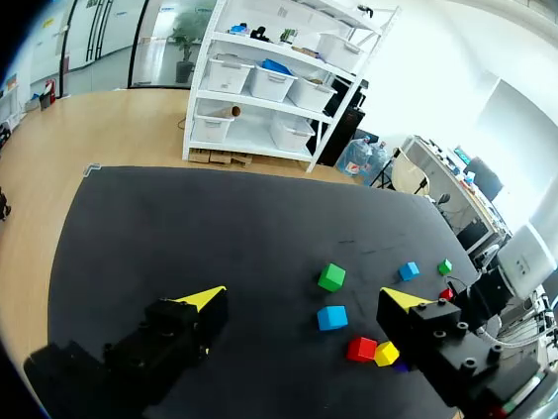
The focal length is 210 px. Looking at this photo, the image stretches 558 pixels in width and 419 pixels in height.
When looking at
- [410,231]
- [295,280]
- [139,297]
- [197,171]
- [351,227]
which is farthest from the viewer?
[410,231]

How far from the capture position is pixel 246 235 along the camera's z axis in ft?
1.091

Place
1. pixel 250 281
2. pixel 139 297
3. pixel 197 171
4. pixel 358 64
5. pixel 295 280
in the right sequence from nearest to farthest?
pixel 139 297 → pixel 250 281 → pixel 295 280 → pixel 197 171 → pixel 358 64

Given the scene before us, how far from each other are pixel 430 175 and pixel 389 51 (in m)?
2.053

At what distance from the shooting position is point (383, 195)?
0.599m

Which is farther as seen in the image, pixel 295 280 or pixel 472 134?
pixel 472 134

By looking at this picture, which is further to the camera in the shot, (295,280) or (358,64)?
(358,64)

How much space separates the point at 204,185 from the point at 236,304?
0.737 ft

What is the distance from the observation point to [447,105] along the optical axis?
2042 mm

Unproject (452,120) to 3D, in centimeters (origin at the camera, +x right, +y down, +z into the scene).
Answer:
(269.9, -146.9, 222.2)

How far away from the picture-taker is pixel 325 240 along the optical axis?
385 millimetres

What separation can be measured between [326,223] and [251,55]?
5.252 feet

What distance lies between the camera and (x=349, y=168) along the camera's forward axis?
207.6 cm

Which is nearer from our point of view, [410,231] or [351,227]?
[351,227]

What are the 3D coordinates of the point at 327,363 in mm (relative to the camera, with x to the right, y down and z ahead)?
(61, 211, 223)

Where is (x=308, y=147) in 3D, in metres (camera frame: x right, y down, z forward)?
(0.274, -0.605, 1.941)

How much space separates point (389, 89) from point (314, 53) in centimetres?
134.5

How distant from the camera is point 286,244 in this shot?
13.72 inches

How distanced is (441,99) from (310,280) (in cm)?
327.4

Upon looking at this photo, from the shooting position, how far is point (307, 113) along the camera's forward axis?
1448mm

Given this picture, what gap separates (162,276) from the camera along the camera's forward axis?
9.38 inches

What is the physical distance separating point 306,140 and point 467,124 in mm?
2993

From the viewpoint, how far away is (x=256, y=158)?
1793 mm
